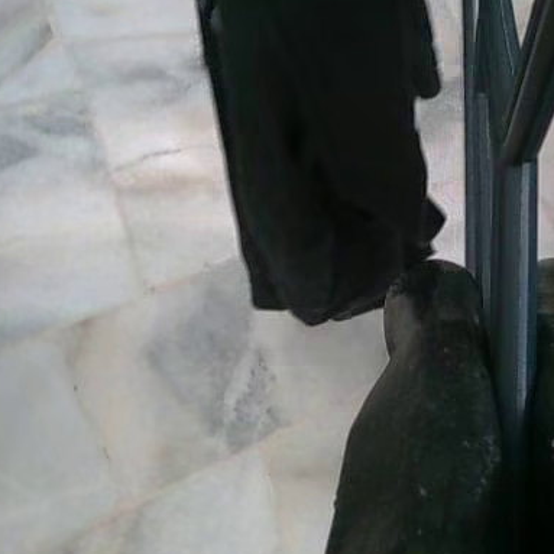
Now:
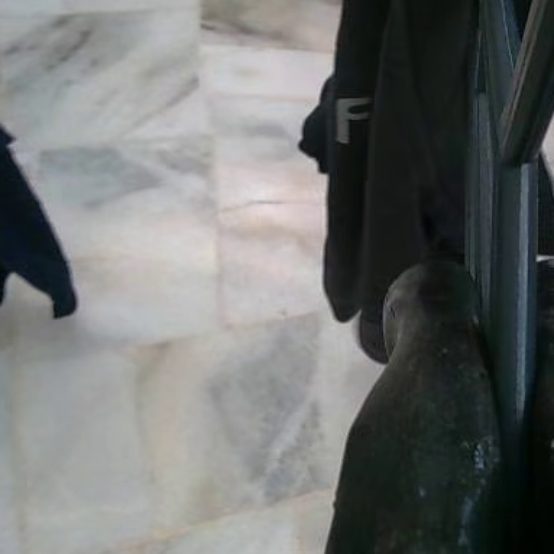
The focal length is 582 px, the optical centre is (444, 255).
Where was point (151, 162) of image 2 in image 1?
[19, 130]
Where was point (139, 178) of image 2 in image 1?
[10, 150]
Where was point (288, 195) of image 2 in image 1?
[185, 142]
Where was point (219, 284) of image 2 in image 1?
[130, 248]
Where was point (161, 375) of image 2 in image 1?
[90, 352]
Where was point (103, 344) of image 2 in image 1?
[18, 334]
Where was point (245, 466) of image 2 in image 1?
[201, 422]
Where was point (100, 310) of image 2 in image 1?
[3, 299]
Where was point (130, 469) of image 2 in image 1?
[82, 450]
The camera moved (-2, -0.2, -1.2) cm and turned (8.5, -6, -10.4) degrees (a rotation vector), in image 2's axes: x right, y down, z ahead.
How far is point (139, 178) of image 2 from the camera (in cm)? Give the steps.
Same point in image 1: (10, 150)
Lens distortion: small
Without the rotation = (10, 150) rotated by (-8.5, 6, 10.4) degrees = (122, 177)
Disparity in x = 122 − 139 = -17 px
Pixels from centre = 122 − 444 = -322 px
Depth = (focal length × move right − pixels from centre × move ahead) ÷ disparity = (582 × (-2) − (-322) × (-1.2)) ÷ (-17) = (-1164 − 386.4) ÷ (-17) = -1550.4 ÷ (-17) = 91.2 cm
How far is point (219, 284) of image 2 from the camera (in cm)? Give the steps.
Same point in image 1: (130, 248)
Lens distortion: small
Without the rotation = (130, 248) rotated by (-8.5, 6, 10.4) degrees = (202, 284)
Disparity in x = 202 − 219 = -17 px
Pixels from centre = 202 − 444 = -242 px
Depth = (focal length × move right − pixels from centre × move ahead) ÷ disparity = (582 × (-2) − (-242) × (-1.2)) ÷ (-17) = (-1164 − 290.4) ÷ (-17) = -1454.4 ÷ (-17) = 85.6 cm
